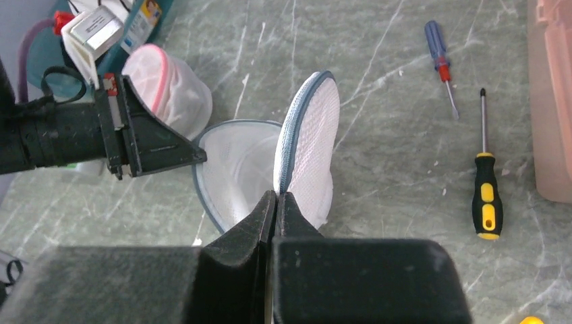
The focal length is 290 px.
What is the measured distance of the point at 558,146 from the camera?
0.270m

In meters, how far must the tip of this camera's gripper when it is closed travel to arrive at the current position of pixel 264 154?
0.199

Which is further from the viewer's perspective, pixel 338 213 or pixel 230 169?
pixel 338 213

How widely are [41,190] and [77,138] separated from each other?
0.482 m

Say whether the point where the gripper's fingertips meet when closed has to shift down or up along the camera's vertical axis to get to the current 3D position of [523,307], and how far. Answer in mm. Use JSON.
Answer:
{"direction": "down", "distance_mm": 141}

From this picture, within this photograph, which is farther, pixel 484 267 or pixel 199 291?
pixel 484 267

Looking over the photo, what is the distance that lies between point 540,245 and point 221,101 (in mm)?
498

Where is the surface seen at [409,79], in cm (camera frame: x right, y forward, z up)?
(17.6, 43.3, 12.1)

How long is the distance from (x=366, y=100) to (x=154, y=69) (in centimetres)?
32.9

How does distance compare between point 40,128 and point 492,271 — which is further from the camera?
point 492,271

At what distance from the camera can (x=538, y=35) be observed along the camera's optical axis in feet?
1.060

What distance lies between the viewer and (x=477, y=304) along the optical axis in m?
0.329

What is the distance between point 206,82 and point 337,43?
0.827 ft

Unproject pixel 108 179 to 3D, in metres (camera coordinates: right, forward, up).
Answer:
(-0.350, 0.554, -0.035)

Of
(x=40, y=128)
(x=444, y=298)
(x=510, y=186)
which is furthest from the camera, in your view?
(x=510, y=186)

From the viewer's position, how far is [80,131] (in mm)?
259

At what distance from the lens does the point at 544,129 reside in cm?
31.0

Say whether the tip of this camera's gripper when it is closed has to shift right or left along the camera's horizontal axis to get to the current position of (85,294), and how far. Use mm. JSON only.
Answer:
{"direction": "left", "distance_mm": 16}

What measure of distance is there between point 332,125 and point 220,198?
8.72 inches

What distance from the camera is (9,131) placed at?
233 mm

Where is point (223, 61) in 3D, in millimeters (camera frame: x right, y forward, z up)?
(-129, 556, 189)

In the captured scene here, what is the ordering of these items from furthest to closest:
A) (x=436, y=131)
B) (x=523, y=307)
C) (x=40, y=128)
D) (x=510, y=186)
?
(x=436, y=131) > (x=510, y=186) > (x=523, y=307) > (x=40, y=128)

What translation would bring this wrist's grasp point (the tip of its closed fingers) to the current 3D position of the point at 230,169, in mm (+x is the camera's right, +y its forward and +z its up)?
(-66, 197, 9)

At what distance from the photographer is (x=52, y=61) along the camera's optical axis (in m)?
0.611

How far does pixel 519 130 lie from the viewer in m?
0.368

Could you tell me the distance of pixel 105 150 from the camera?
27.2 centimetres

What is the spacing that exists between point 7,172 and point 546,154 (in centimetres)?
50.8
